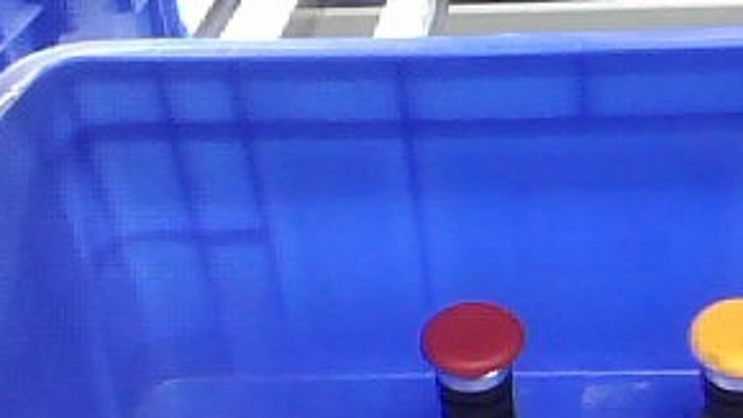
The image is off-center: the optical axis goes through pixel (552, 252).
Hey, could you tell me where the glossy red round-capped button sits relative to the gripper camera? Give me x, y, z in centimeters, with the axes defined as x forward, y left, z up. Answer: 46.6, 3.0, -3.2
